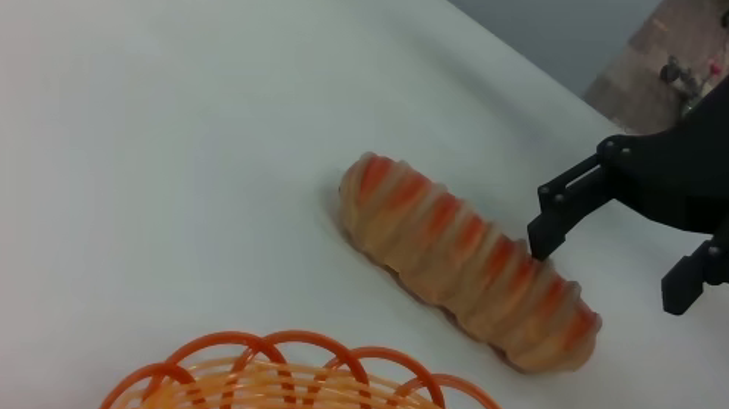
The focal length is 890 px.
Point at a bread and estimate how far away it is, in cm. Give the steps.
Position in the image: (508, 299)
Endpoints: (345, 176), (587, 356)
Size in the image = √((587 − 345)² + (356 − 176)²) = 302 px
Actual size ≈ 13.6 cm
Depth = focal length × actual size ÷ size in the image = 890 × 13.6 ÷ 302 = 40.1 cm
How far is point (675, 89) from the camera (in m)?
3.88
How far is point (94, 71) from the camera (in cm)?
41.8
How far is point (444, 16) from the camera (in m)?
0.76
